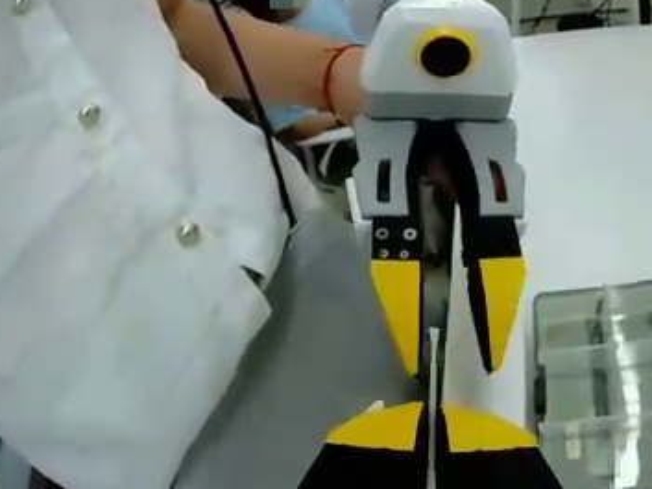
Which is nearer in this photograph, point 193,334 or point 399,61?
point 399,61

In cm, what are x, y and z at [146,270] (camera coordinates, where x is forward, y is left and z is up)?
(18.5, 9.3, -1.3)

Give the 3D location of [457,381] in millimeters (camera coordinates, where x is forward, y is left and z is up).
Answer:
(304, -106, -118)

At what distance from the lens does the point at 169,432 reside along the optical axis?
188 millimetres

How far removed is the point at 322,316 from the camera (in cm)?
29.0

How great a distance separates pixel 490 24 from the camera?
5.47 inches

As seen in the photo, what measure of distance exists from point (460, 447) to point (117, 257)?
16.9 cm

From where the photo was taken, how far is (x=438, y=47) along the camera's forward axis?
0.149 metres

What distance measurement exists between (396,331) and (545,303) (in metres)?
0.176

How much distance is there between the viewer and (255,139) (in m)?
0.274

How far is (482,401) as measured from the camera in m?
0.281

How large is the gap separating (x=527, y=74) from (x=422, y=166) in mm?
503

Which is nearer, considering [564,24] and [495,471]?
[495,471]

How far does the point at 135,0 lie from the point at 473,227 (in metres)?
0.256

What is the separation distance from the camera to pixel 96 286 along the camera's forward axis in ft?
0.543

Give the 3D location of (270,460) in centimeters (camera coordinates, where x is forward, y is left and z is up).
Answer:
(23.6, 4.6, -14.4)

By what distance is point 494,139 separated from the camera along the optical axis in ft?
0.597

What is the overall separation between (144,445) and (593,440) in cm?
29.8

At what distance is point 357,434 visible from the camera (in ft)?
0.289

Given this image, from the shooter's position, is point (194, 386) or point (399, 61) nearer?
point (399, 61)

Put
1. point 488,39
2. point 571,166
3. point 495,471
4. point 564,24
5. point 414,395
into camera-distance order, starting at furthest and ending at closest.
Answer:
1. point 564,24
2. point 571,166
3. point 414,395
4. point 488,39
5. point 495,471

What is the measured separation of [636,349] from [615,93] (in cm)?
42.0

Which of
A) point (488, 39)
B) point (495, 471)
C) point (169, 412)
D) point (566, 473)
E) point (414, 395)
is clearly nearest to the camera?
point (495, 471)
